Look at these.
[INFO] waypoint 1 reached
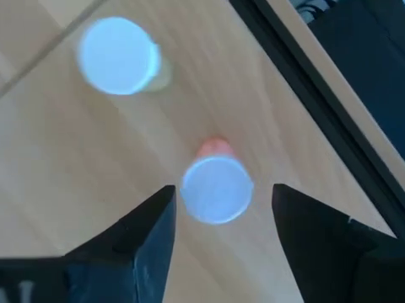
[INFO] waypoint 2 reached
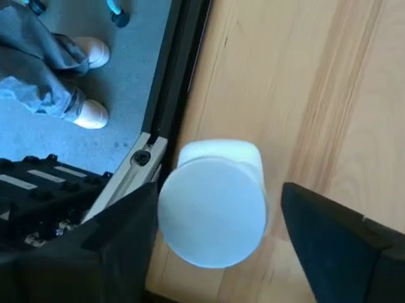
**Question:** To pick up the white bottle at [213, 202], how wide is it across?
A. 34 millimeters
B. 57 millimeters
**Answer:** A

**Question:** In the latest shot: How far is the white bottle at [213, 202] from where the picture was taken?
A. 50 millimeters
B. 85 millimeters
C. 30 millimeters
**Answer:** B

